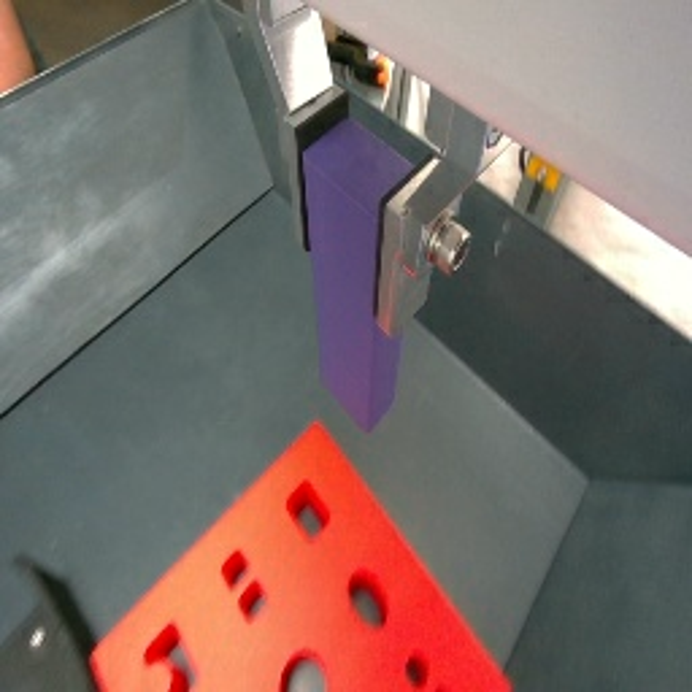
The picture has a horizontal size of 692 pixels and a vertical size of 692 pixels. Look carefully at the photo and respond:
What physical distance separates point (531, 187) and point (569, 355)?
0.711 ft

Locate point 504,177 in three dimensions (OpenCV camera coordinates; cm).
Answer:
(24.8, -18.9, 62.6)

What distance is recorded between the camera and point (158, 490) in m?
0.427

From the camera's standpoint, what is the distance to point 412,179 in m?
0.119

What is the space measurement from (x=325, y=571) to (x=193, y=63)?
1.651 feet

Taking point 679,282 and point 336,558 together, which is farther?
point 679,282

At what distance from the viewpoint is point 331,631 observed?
332mm

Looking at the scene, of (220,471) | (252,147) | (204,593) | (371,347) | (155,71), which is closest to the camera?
(371,347)

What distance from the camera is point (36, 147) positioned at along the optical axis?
0.472m

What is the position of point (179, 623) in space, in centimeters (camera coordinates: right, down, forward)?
(-12.5, 16.5, 33.1)

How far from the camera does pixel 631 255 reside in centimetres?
57.7

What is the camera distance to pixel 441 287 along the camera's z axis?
0.480m

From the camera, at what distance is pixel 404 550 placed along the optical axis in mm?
360

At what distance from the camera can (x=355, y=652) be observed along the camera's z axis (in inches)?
12.84

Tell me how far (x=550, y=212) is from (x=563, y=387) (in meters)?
0.190

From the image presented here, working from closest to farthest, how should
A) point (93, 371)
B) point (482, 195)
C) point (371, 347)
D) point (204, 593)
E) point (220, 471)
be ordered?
point (371, 347) → point (204, 593) → point (482, 195) → point (220, 471) → point (93, 371)

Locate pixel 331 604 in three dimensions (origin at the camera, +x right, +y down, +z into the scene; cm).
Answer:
(-0.6, 15.7, 34.1)

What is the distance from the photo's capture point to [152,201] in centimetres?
53.5

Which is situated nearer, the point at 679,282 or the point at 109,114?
the point at 109,114

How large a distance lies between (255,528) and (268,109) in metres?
0.396

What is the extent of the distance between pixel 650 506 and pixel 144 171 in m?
0.615

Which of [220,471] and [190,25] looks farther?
[190,25]

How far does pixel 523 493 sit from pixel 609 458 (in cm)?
8.7
